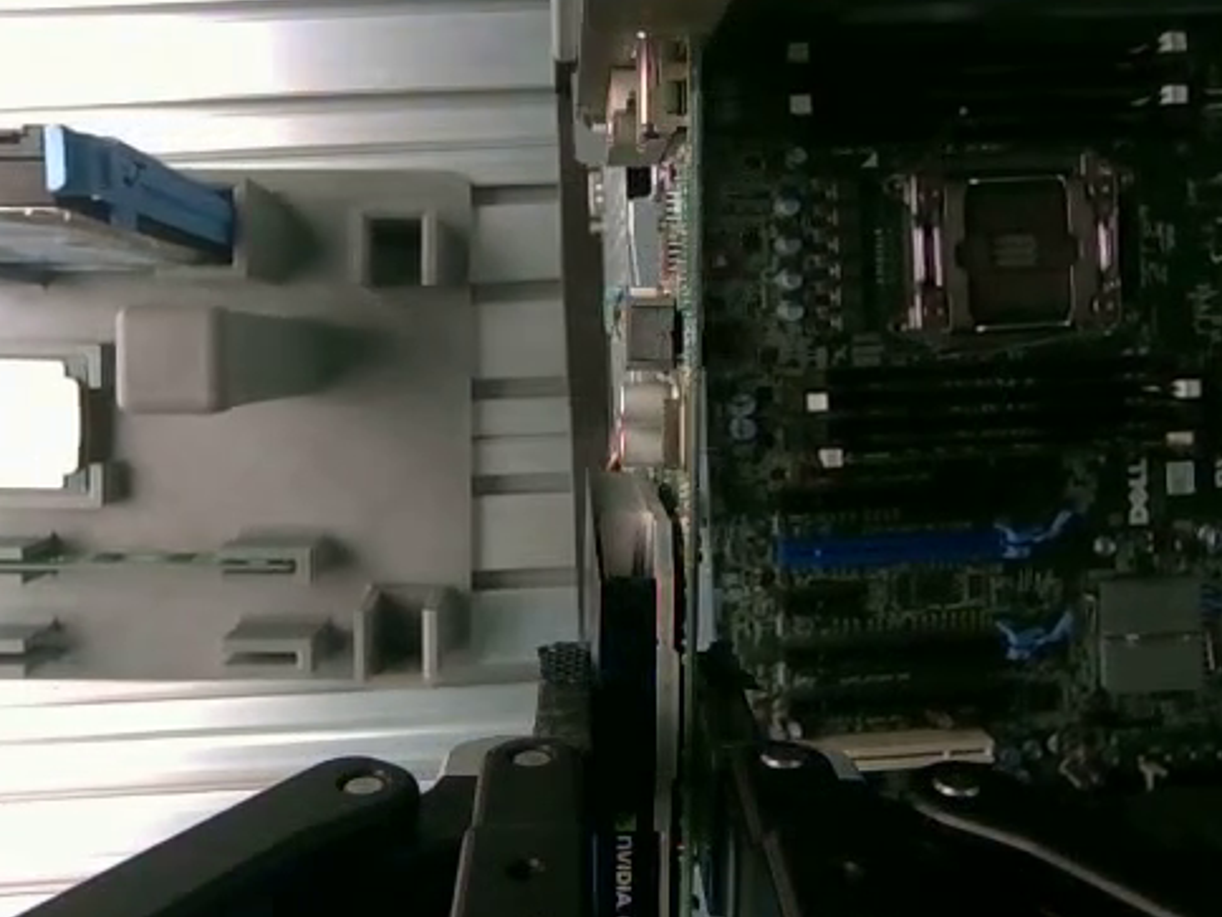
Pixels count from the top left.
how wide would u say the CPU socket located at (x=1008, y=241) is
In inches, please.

Around 3.4 inches, I'd say.

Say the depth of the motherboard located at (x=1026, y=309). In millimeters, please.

Roughly 396 millimeters.

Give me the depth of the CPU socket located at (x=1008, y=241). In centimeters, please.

Maybe 39.6 centimeters.

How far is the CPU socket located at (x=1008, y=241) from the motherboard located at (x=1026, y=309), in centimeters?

Around 2.8 centimeters, point to point.

